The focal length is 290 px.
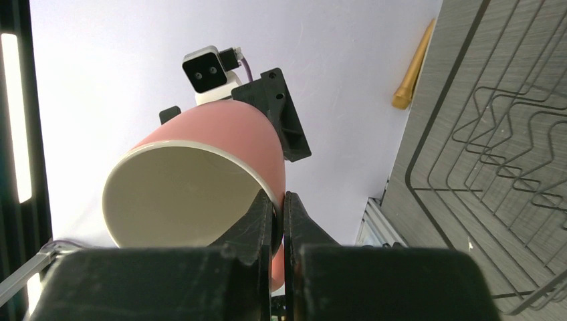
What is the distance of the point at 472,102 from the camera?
0.507m

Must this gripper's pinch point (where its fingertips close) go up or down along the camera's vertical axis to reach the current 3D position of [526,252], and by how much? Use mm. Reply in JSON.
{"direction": "down", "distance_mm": 102}

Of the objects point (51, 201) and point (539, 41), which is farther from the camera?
point (51, 201)

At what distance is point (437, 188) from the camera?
22.46 inches

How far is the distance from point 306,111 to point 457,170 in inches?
15.59

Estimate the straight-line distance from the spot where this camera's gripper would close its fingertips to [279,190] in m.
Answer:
0.022

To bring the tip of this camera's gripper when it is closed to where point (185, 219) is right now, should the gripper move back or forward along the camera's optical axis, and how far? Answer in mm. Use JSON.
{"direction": "forward", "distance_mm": 23}

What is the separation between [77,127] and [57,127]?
0.174 feet

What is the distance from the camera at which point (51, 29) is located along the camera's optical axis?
67.8 cm

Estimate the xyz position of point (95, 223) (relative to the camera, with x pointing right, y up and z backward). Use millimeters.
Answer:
(-565, -186, -854)

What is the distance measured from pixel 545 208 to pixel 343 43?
1.795ft

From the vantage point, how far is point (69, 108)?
0.740m

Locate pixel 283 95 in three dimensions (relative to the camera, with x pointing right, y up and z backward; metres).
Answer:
(-0.002, 0.067, -0.292)

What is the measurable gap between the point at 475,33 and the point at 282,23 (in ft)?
1.353

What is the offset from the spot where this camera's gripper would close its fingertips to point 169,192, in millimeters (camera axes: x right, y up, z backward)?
(-64, -1, -17)

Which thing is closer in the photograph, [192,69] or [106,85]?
[192,69]

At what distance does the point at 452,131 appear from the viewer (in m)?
0.549

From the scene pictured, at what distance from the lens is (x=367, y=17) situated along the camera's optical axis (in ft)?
2.346

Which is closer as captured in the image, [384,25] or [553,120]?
[553,120]

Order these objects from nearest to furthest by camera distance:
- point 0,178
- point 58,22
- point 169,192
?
point 169,192 → point 58,22 → point 0,178

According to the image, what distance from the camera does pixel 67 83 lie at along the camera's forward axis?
71.9 centimetres

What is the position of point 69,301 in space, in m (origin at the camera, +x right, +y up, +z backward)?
(-0.022, -0.015, -0.030)

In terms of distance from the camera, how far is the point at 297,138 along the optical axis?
292 mm

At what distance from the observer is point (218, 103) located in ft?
0.532

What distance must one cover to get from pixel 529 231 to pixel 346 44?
555 millimetres

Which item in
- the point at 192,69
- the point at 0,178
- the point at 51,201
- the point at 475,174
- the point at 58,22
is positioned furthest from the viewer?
the point at 0,178

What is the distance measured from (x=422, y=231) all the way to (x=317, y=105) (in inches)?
15.80
